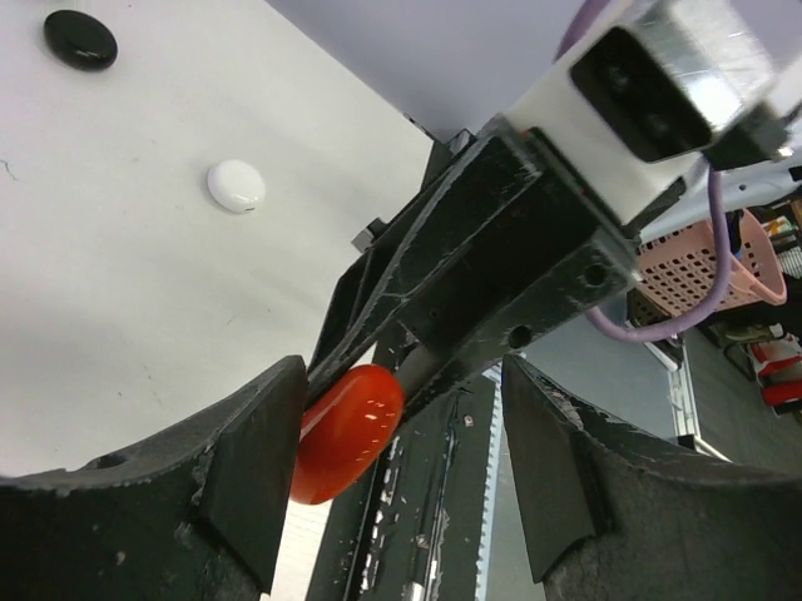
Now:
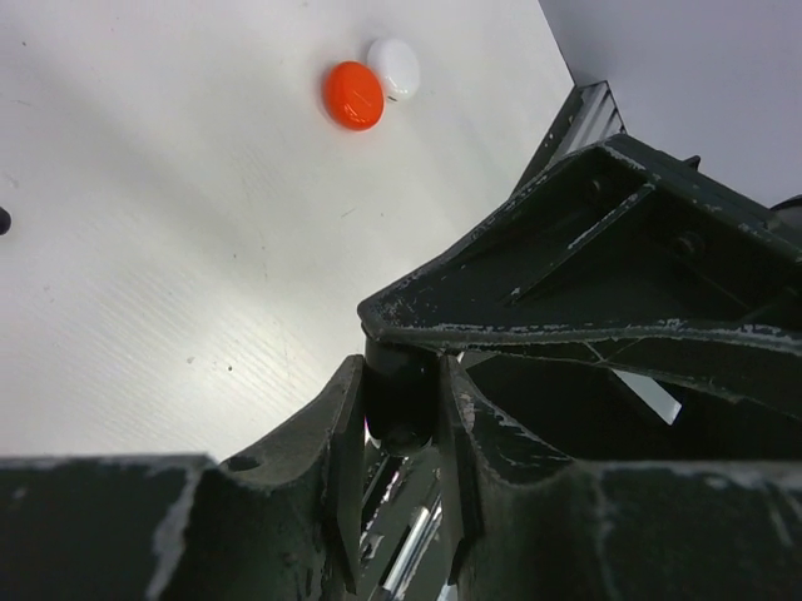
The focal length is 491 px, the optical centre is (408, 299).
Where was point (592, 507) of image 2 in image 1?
on the gripper
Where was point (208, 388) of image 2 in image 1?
hidden
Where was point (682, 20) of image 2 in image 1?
[496, 59]
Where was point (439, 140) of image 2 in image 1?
[308, 229]
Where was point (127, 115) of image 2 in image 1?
out of view
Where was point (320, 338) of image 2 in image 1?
hidden
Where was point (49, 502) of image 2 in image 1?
on the gripper
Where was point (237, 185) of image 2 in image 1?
[106, 330]
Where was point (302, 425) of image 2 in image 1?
on the gripper
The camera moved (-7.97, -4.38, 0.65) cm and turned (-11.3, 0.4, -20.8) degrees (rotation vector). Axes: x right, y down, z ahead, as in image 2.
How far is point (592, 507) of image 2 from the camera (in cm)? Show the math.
In image 1: it moves with the camera, so can't triangulate
Depth ≈ 3.2 cm
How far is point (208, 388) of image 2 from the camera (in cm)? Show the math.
In image 1: hidden, so can't triangulate
Depth ≈ 29.7 cm
